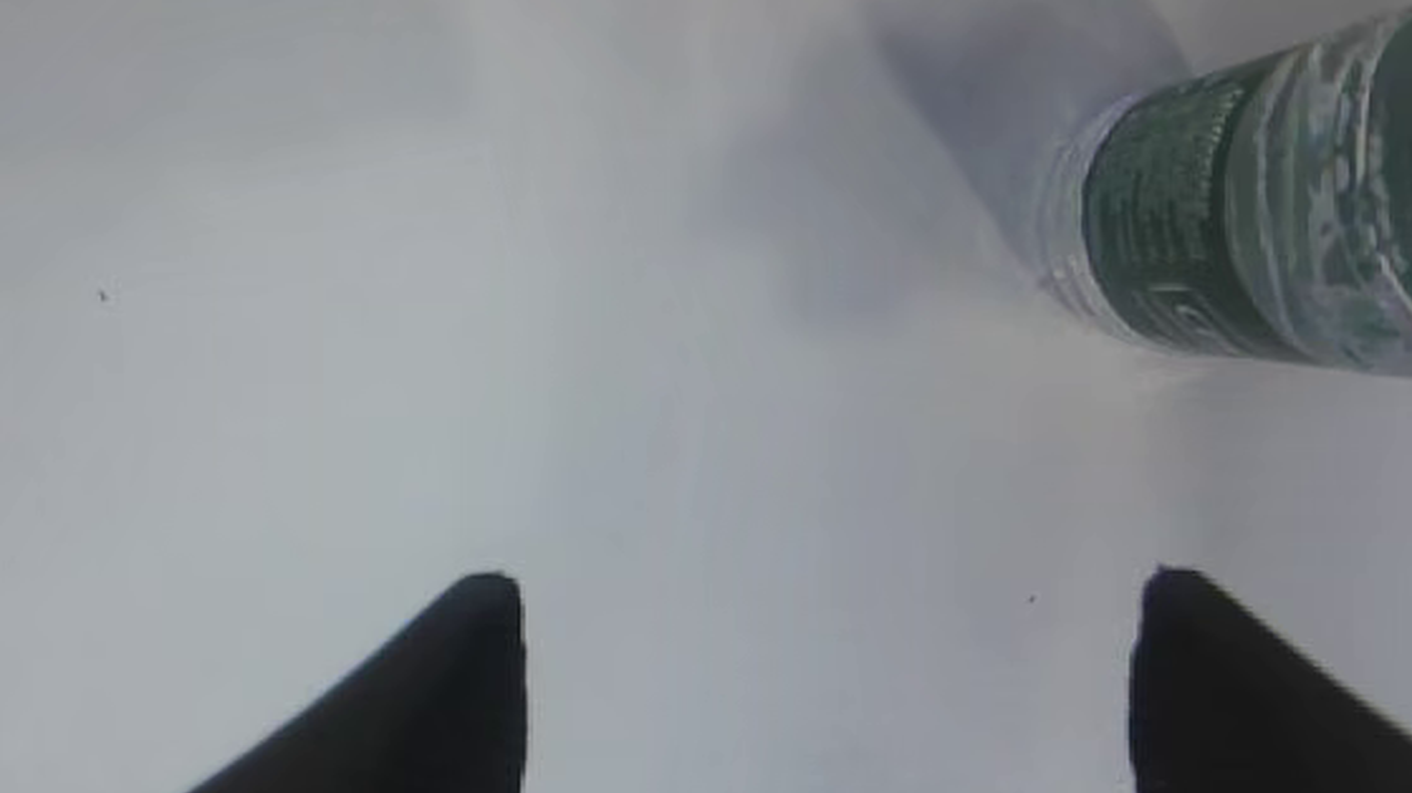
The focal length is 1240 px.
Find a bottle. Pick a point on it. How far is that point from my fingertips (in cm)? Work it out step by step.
Where the fingertips would meet: at (831, 662), depth ≈ 12.0 cm
Bottle: at (1382, 198), depth ≈ 17.3 cm
Ahead = object depth − fingertip depth = 17.3 − 12.0 = 5.3 cm
Right of the fingertips ≈ 7.7 cm
Down from the fingertips ≈ -5.1 cm
Straight-line distance = √(ahead² + right² + down²) = √(5.3² + 7.7² + (-5.1)²) = 10.6 cm
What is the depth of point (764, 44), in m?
0.26
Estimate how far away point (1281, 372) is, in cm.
29.2
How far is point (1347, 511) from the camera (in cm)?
29.7
